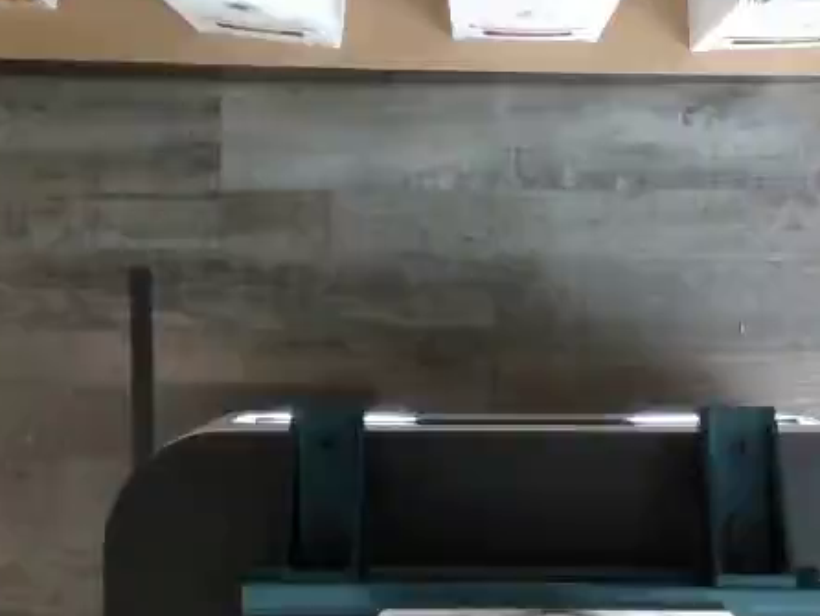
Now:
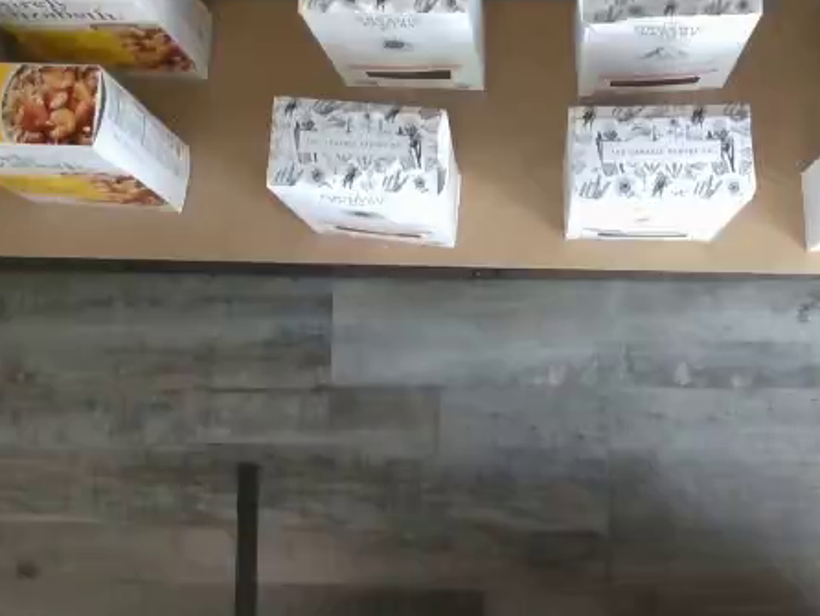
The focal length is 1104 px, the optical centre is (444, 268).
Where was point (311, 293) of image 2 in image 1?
[199, 97]
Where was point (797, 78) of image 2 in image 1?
out of view
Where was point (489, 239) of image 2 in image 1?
[378, 40]
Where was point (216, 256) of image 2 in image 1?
[95, 56]
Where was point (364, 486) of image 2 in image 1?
[258, 289]
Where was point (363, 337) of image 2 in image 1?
[253, 142]
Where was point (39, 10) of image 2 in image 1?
out of view
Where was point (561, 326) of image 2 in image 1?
[451, 130]
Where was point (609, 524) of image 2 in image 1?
[495, 322]
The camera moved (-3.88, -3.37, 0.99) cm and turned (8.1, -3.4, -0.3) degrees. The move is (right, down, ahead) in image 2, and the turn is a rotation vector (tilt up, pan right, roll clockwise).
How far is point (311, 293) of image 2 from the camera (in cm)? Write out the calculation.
Same point in image 1: (199, 97)
Lens distortion: small
With the camera's turn undone = (199, 97) rotated by (-8.1, 3.4, 0.3) degrees = (270, 254)
Disparity in x = 270 - 311 = -41 px
Pixels from centre = 270 - 444 = -174 px
Depth = (focal length · move right - pixels from centre · move ahead) / disparity = (1104 · (-3.88) - (-174) · 0.99) / (-41) = (-4283.52 - (-172.26)) / (-41) = -4111.26 / (-41) = 100.3 cm
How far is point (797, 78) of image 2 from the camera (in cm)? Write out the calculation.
Same point in image 1: out of view, so can't triangulate
Depth ≈ 92.7 cm
